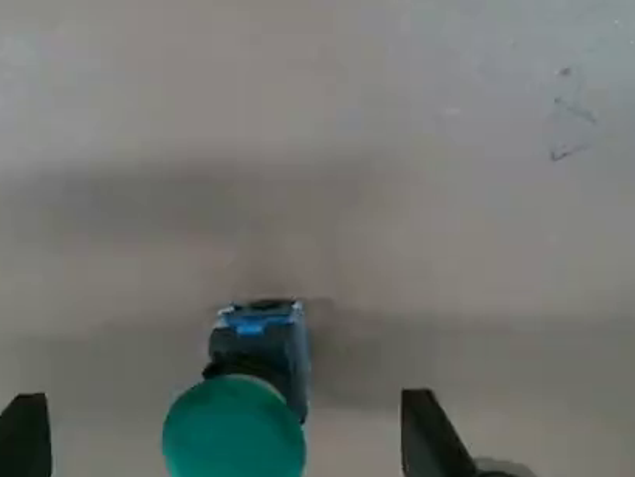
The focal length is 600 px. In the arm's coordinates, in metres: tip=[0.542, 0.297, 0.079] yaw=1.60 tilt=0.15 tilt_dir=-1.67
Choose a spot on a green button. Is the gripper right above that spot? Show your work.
Green button: at (233, 437)
Spot straight below the gripper: (236, 384)
Offset right in the picture ≈ 0.001 m
Offset up in the picture ≈ -0.011 m
Picture right, in the arm's axes = (cos(yaw), sin(yaw)) = (cos(1.60), sin(1.60)) = (-0.029, 1.000)
Picture up, in the arm's axes = (-sin(yaw), cos(yaw)) = (-1.000, -0.029)
Move = offset right × picture right + offset up × picture up = 0.001 × (-0.029, 1.000) + (-0.011) × (-1.000, -0.029) = (0.011, 0.001) m
Goal = tip + move = (0.542, 0.297) + (0.011, 0.001) = (0.553, 0.298) m
Length of the move = √(0.011² + 0.001²) = 0.011 m
Lined up (within 0.02 m)? 0.011 < 0.02, so yes
